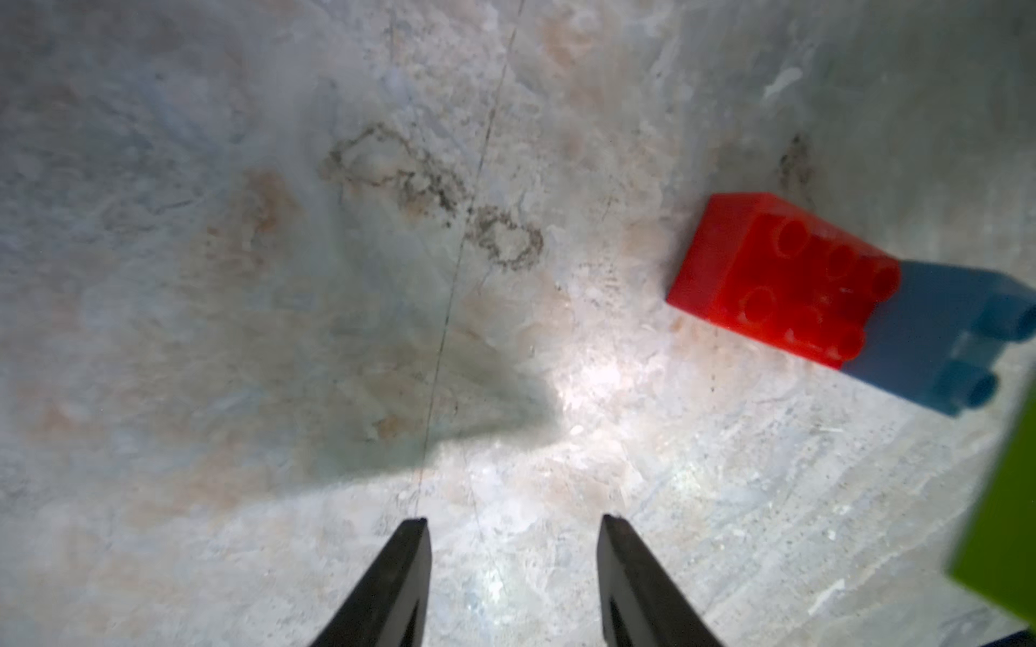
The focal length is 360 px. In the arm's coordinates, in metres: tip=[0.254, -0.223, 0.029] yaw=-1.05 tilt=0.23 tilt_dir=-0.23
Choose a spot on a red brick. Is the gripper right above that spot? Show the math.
Red brick: pixel (785, 281)
Spot straight below the gripper: (500, 472)
Offset right in the picture ≈ 0.071 m
Offset up in the picture ≈ 0.060 m
Picture right, in the arm's axes = (cos(yaw), sin(yaw)) = (cos(-1.05), sin(-1.05)) = (0.498, -0.867)
Picture up, in the arm's axes = (-sin(yaw), cos(yaw)) = (0.867, 0.498)
Move = offset right * picture right + offset up * picture up = 0.071 * (0.498, -0.867) + 0.060 * (0.867, 0.498) = (0.087, -0.032) m
New position = tip + move = (0.254, -0.223) + (0.087, -0.032) = (0.341, -0.255) m
Length of the move = sqrt(0.087^2 + (-0.032)^2) = 0.093 m
Lined up (within 0.02 m)? 0.093 >= 0.02, so no
